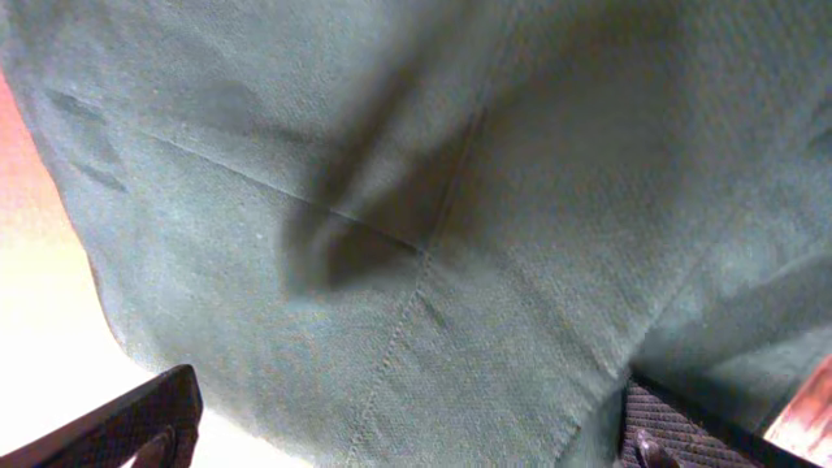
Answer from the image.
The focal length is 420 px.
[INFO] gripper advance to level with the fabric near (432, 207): 0.006 m
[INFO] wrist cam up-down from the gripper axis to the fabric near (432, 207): up by 0.041 m
